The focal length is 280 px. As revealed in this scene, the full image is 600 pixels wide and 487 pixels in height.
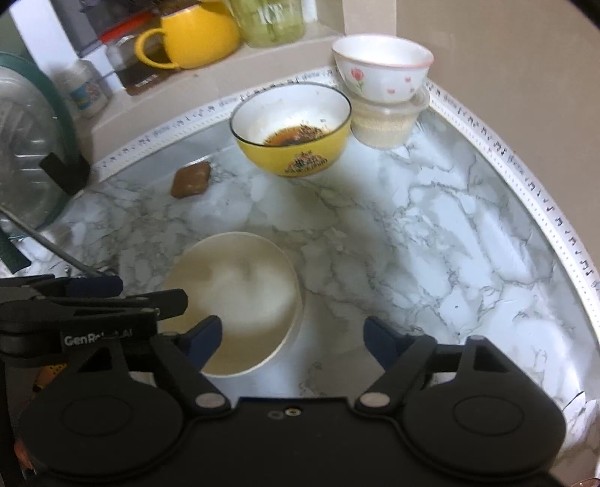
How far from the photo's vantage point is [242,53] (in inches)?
10.90

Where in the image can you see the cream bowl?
[236, 304]

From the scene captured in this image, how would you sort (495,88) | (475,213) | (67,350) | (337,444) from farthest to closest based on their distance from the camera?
(475,213)
(495,88)
(67,350)
(337,444)

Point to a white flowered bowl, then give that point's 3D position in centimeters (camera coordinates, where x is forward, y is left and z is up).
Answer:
[383,67], at (21.0, -8.4, 17.5)

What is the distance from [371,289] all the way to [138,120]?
334mm

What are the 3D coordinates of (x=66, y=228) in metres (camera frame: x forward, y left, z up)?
(0.341, 0.371, 0.041)

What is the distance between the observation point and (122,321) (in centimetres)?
10.6

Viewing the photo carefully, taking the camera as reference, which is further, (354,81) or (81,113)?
(81,113)

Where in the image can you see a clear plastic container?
[386,126]

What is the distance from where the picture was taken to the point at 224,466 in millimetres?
37

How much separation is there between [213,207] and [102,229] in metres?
0.19

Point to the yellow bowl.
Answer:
(296,133)

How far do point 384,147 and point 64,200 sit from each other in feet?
1.44

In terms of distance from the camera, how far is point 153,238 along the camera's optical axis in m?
0.31

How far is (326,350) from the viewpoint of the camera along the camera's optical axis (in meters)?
0.22

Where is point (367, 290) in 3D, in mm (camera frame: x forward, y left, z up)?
(241, -65, -33)

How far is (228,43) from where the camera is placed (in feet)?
0.85

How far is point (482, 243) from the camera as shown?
0.24 m

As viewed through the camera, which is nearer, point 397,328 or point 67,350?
point 67,350

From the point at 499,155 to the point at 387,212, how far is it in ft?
0.48

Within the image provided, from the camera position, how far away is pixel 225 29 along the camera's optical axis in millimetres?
240
